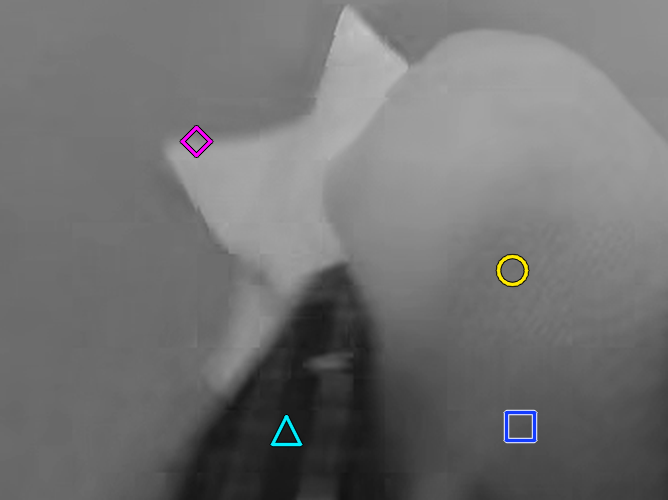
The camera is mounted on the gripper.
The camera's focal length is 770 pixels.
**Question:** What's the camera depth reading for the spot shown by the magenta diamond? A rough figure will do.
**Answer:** It's 0.12 m away.

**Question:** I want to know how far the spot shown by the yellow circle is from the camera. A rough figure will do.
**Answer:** 0.08 m, roughly.

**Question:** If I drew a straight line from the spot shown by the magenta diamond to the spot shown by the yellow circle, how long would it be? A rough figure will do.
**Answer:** Looks like 0.06 m.

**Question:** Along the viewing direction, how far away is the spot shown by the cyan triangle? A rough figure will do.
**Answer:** Looks like 0.07 m.

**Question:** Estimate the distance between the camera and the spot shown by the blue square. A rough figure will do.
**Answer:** Around 0.07 m.

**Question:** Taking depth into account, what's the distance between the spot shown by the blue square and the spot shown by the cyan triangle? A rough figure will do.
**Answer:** About 0.02 m, straight-line.

